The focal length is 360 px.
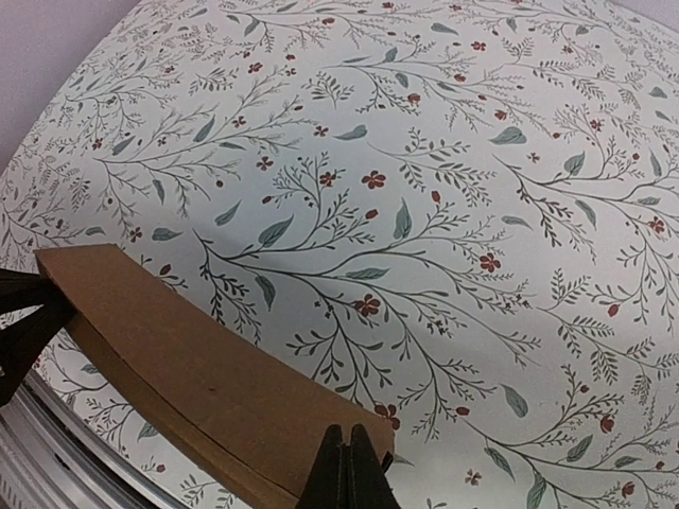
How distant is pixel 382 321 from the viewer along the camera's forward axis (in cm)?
23.0

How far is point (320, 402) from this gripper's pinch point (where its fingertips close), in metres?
0.04

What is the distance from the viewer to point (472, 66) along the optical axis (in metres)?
0.30

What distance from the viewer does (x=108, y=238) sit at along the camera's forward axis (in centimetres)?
29.2

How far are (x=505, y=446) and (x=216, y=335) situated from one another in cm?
18.3

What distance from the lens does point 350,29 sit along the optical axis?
1.139 ft

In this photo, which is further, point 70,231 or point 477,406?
point 70,231

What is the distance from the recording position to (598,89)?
27.5 cm

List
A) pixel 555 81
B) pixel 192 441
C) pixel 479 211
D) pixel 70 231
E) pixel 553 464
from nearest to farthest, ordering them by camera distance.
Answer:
pixel 192 441 < pixel 553 464 < pixel 479 211 < pixel 555 81 < pixel 70 231

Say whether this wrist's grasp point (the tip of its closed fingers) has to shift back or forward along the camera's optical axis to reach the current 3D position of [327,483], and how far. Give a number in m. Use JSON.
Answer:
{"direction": "back", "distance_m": 0.029}

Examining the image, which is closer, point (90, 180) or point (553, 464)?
point (553, 464)

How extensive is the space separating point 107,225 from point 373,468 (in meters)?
0.33

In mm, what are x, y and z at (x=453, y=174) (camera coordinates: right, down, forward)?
(85, -59, 262)

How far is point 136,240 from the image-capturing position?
11.22 inches

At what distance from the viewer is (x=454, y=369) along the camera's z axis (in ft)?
0.69

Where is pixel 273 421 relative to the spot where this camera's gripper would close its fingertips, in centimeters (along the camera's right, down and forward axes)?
(-2.4, 0.4, 1.9)

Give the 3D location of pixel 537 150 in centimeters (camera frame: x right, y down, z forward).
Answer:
(16.1, -8.4, 25.9)

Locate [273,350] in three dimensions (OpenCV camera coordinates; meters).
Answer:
(-0.045, 0.066, 0.233)

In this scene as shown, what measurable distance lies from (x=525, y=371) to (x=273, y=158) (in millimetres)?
250

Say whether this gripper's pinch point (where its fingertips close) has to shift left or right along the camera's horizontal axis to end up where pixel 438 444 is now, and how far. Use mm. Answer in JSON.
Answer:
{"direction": "right", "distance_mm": 59}

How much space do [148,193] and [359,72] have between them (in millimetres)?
230

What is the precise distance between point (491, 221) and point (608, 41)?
12.58 inches

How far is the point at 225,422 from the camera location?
0.10 metres

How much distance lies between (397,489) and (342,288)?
0.14 m

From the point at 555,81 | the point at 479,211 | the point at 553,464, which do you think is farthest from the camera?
the point at 555,81

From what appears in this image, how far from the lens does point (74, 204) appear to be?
31.9cm

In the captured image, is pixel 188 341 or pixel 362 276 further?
pixel 362 276
